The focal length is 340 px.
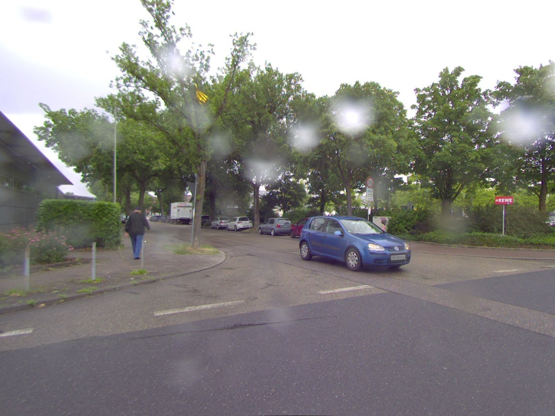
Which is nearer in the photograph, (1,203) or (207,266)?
(207,266)

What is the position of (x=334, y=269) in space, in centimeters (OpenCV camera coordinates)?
(153, 160, 911)

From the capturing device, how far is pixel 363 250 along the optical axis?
29.5ft

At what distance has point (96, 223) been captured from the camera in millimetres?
13540

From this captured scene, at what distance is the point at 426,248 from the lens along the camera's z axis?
15.2m

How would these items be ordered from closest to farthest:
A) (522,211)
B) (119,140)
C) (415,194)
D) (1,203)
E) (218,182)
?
(522,211) → (1,203) → (119,140) → (415,194) → (218,182)

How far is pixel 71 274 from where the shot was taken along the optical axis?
306 inches

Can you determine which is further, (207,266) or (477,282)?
(207,266)

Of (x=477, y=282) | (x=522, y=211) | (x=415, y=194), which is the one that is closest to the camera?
(x=477, y=282)

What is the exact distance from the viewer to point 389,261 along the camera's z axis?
8.92 m

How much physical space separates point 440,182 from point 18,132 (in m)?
21.8

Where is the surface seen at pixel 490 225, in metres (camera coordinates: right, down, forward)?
(11.67, 0.91, 18.05)

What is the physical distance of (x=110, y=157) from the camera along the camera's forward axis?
85.9ft

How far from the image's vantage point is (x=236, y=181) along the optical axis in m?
43.1

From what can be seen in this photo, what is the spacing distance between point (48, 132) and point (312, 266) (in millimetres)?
26956

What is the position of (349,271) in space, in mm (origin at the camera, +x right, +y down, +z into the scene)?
(1880, 1591, 8778)

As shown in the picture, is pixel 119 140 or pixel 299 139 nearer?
pixel 299 139

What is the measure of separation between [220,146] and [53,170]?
1645 centimetres

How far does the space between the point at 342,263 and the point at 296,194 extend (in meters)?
27.4

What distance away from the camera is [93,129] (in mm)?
28183

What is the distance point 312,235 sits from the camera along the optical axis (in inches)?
437

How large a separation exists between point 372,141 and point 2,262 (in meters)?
16.3

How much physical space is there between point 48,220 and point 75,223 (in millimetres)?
839
